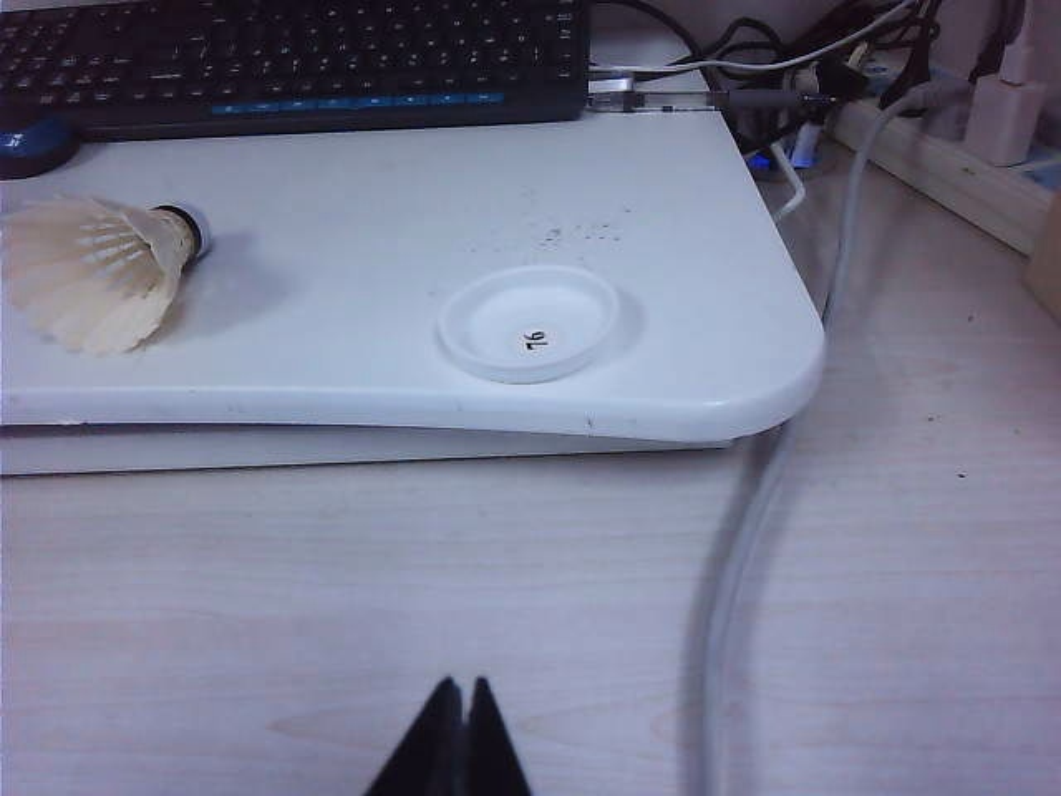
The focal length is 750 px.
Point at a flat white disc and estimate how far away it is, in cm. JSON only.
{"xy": [531, 324], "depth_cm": 28.7}
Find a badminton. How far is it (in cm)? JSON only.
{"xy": [92, 267], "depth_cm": 29.5}
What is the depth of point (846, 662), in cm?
23.3
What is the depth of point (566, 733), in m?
0.220
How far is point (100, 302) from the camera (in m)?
0.299
